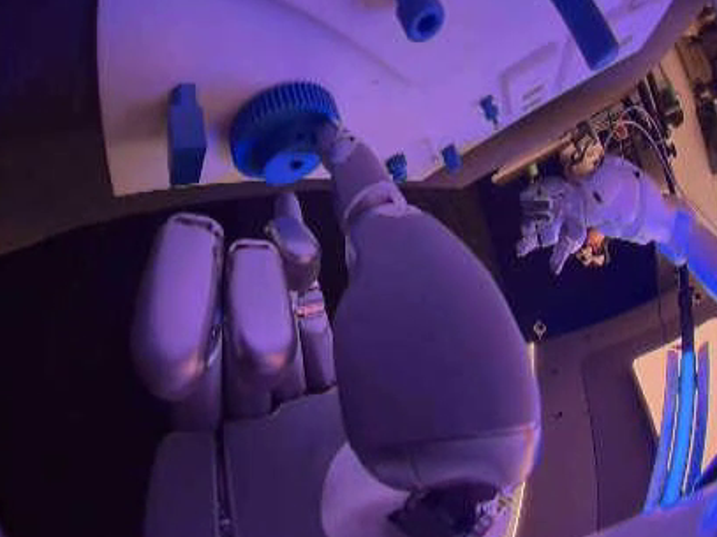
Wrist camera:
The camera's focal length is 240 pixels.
the round blue gear is the destination; in depth from the camera, the small blue block at (187, 138) goes farther
To bring the small blue block at (187, 138) to the horizontal middle of the image, push it to the right.
